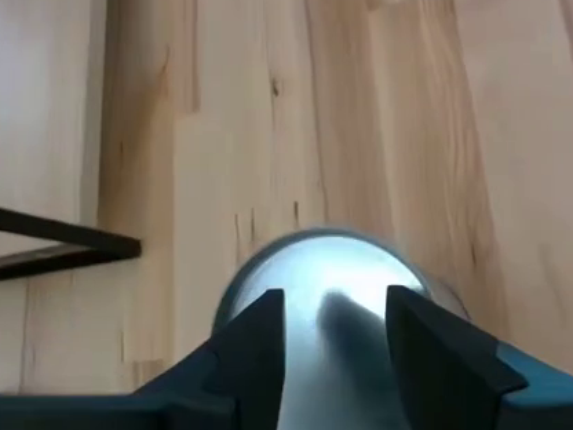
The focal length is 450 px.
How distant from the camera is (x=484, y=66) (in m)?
0.214

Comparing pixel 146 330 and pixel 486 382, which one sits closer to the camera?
pixel 486 382

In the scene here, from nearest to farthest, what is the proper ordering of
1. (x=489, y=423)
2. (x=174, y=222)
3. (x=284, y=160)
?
(x=489, y=423) → (x=284, y=160) → (x=174, y=222)

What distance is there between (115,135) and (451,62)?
0.222 metres

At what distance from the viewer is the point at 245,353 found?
0.071 metres

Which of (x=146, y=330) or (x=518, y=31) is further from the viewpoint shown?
(x=146, y=330)

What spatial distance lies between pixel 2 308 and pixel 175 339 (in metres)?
0.162

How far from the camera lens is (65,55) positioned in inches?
11.01

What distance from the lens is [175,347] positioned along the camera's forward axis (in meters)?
0.256

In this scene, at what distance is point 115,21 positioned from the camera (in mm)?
340

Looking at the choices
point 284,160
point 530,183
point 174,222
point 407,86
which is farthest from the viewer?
point 174,222

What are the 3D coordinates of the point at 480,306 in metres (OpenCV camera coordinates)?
(0.085, 0.040, 0.193)

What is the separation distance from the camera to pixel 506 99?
0.679 feet

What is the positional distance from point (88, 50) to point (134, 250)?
0.124 meters

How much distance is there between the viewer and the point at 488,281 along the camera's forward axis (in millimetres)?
194

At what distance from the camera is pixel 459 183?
208mm

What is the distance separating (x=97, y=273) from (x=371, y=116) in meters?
0.201

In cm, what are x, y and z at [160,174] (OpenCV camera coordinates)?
(-8.1, -2.6, 28.8)

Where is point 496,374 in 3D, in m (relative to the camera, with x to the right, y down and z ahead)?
(0.030, 0.023, 0.063)

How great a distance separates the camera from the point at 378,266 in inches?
4.67

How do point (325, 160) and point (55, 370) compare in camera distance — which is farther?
point (55, 370)

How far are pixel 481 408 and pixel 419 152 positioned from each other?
17.2 centimetres

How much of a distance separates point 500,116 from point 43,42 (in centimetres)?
28.0
